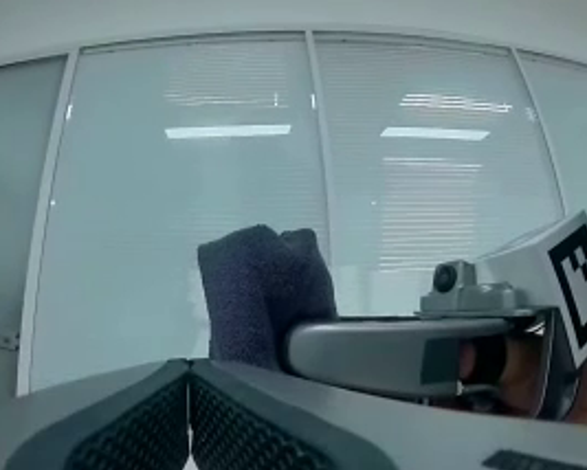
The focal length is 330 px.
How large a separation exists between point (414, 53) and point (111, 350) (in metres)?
1.699

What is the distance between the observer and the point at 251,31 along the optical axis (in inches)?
50.43

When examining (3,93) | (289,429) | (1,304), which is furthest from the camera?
(3,93)

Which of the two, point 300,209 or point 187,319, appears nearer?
point 187,319

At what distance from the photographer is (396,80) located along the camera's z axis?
4.351ft

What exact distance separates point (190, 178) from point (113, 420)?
1155mm

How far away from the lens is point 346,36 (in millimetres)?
1339

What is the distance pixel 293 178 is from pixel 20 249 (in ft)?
3.562

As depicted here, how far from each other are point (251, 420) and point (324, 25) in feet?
5.158

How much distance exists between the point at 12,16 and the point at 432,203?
2.262 meters

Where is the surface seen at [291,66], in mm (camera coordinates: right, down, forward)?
(19, -680, 1279)

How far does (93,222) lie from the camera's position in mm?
1062

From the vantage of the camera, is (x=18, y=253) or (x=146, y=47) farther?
(x=146, y=47)

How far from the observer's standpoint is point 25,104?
3.568 feet

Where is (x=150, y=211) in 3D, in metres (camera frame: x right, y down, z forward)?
(-0.502, -0.078, 1.102)

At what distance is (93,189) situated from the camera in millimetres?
1082

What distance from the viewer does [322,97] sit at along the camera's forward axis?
4.137 ft

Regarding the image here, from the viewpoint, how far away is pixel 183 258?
1094 mm

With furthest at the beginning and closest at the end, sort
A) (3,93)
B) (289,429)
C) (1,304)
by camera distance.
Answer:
(3,93) → (1,304) → (289,429)

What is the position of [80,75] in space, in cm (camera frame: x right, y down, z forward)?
(-90.7, -71.3, 114.9)

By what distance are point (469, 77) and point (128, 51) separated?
4.965 ft

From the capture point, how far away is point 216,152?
1.174 meters
